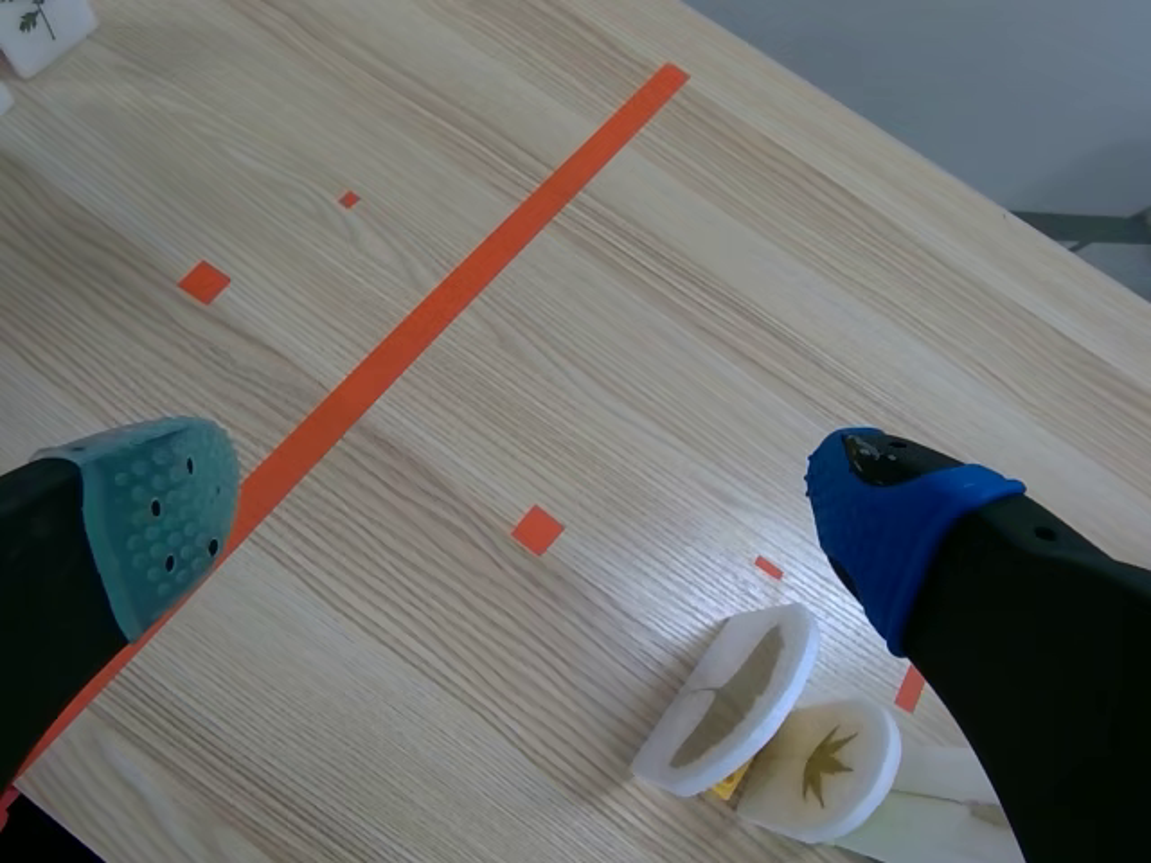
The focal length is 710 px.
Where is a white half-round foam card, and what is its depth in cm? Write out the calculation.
Pixel: (745, 684)
Edge pixels: (672, 793), (798, 606)
Span in the image = sqrt((798 - 672)**2 + (793 - 606)**2) = 225 px
True span ~ 8.7 cm
Depth = focal length * true span / span in the image = 710 * 8.7 / 225 = 27.5 cm
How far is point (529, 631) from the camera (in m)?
0.331
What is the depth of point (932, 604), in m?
0.091
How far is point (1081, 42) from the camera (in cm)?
108.0
